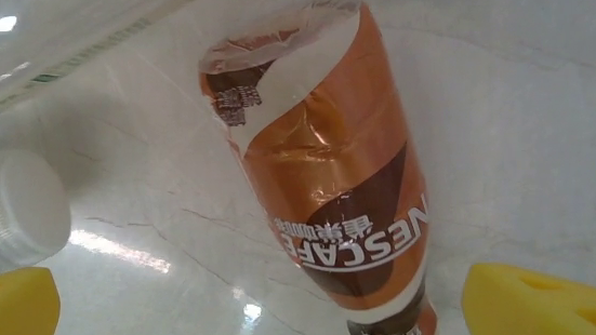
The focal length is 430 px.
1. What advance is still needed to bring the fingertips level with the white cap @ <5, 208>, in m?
About 0.037 m
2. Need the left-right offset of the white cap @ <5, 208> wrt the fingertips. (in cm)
Left 7.8 cm
